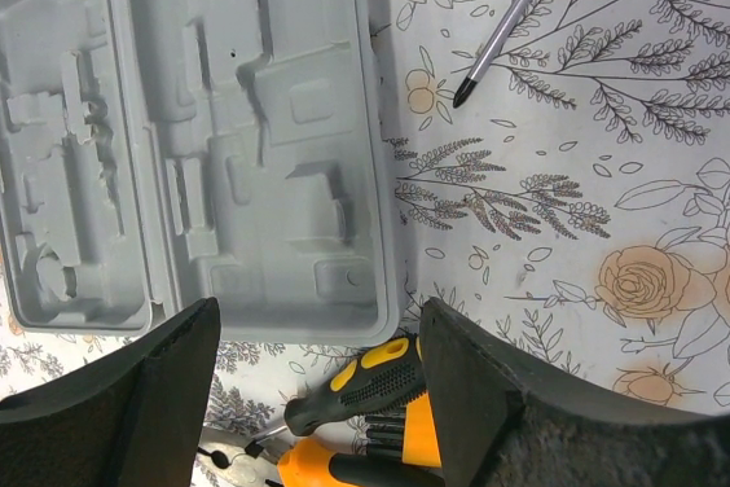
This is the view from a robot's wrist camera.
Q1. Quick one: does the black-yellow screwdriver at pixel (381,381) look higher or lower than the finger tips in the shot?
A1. lower

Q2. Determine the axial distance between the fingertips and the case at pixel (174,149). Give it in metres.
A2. 0.112 m

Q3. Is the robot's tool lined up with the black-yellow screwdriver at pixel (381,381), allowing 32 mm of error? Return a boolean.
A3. false

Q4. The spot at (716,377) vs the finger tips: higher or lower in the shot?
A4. lower

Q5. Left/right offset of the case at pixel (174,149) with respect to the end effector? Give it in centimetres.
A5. 7.1 cm left

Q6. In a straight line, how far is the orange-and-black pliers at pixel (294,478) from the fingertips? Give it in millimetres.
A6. 119 mm

